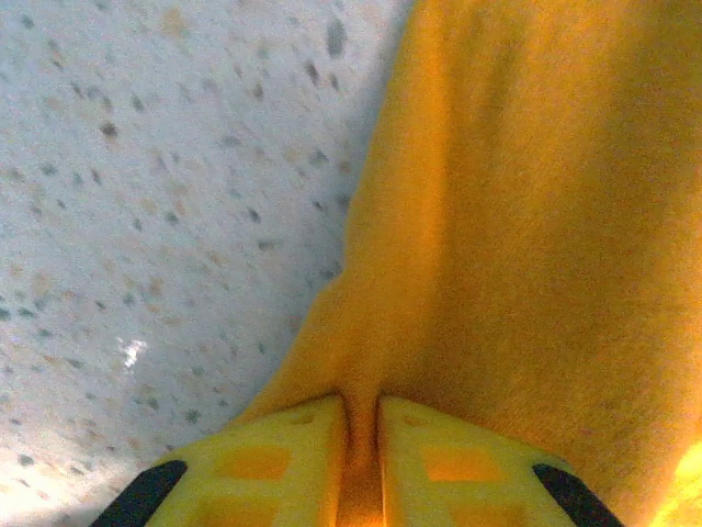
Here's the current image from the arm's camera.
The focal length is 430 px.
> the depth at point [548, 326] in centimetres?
8.9 centimetres.
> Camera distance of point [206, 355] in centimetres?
8.3 centimetres.
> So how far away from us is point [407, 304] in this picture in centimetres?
8.3 centimetres.
